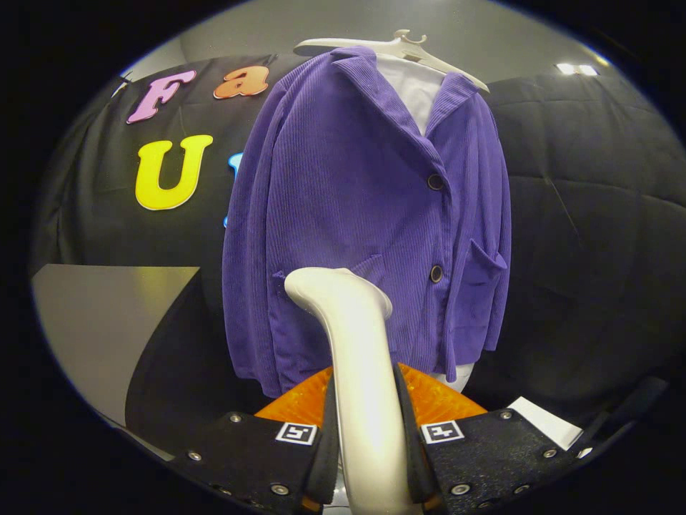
Which would the camera see as farther away: the purple corduroy jacket near (369, 214) or the spot at pixel (526, 360)?
Answer: spot at pixel (526, 360)
Which is closer: the garment steamer near (354, 357), the spot at pixel (360, 161)?
Answer: garment steamer near (354, 357)
How far does the spot at pixel (377, 234) lie from the point of view of this shot in centimeters? Number only.
Answer: 26.0
Where along the depth axis is the spot at pixel (403, 141), counting from the camera in centimeters? Number only.
Answer: 22.6
depth from camera for the spot at pixel (519, 376)
Measure in centimeters. Number only.
Answer: 53.4
Find the distance between the spot at pixel (449, 408) and the camera. Measure in centimeters. Number only.
Answer: 7.4
